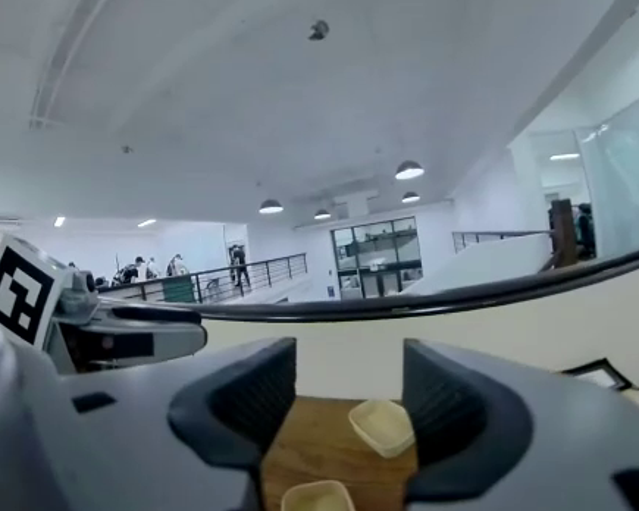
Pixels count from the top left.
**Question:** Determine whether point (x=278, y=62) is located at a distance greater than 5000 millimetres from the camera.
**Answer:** nope

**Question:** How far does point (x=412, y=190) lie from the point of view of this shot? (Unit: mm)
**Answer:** That's 5609 millimetres.

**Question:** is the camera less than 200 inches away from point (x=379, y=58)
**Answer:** yep

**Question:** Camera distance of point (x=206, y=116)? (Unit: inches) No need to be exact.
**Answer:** 112 inches from the camera.

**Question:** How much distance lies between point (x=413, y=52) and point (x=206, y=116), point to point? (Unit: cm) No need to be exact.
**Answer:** It's about 309 centimetres.

